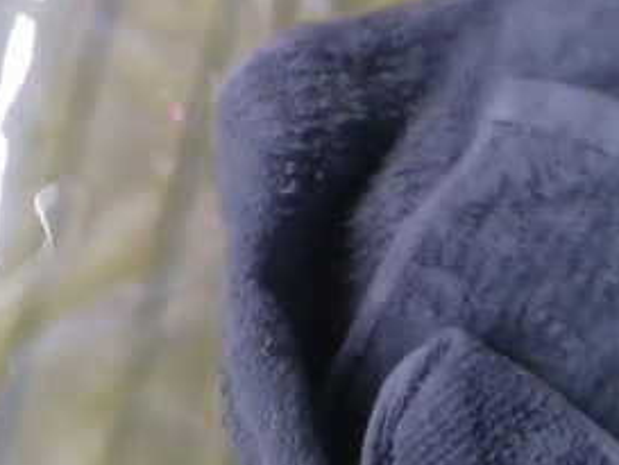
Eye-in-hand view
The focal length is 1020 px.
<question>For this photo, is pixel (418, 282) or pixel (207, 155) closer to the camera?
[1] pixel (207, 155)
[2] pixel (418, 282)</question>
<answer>[2]</answer>
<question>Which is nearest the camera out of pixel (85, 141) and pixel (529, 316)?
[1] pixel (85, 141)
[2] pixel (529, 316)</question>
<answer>[2]</answer>
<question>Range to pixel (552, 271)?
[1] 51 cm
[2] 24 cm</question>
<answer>[2]</answer>
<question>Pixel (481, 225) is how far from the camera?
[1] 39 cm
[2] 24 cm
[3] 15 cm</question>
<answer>[2]</answer>
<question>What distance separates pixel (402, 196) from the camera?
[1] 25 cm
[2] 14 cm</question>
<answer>[1]</answer>
